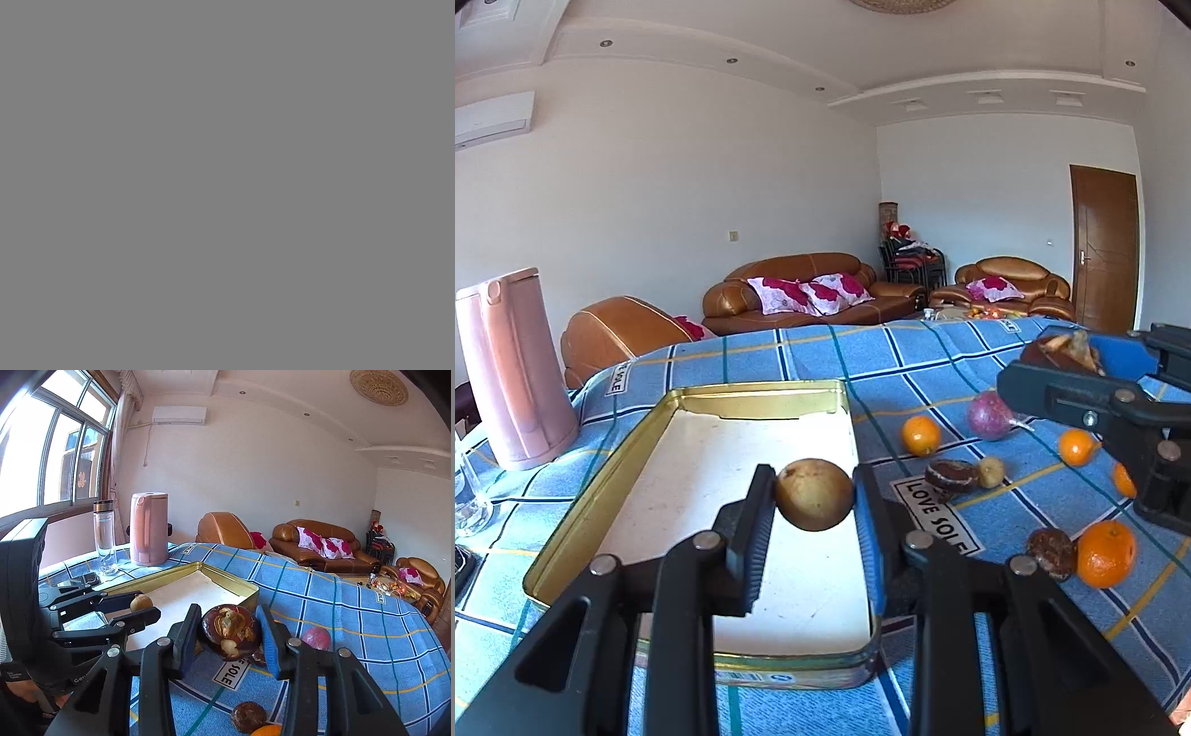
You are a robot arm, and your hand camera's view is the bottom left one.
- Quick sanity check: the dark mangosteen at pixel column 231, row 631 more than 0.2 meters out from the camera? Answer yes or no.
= no
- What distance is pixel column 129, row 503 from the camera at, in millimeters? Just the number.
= 2176
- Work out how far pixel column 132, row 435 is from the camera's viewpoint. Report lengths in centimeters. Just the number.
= 176.0
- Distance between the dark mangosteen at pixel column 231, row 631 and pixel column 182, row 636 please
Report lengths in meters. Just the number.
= 0.027
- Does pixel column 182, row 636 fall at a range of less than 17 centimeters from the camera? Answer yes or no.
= yes
